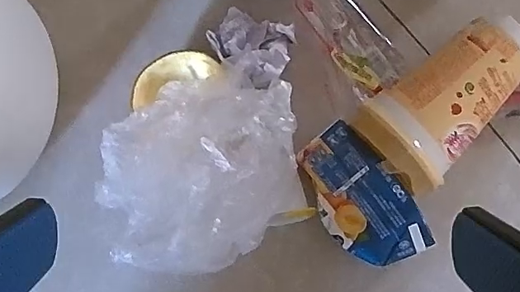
Input: If this shot were displayed unmirrored, unlike a selfie preview, is the yellow cup on the left or right of the round yellow lid?
Output: right
Input: With col = int(2 * x / width), which index would the round yellow lid get, column 1 or column 0?
Output: column 0
Input: Swinging the camera to the left, is the yellow cup lost from view later or earlier than the middle of the current shot?
Output: earlier
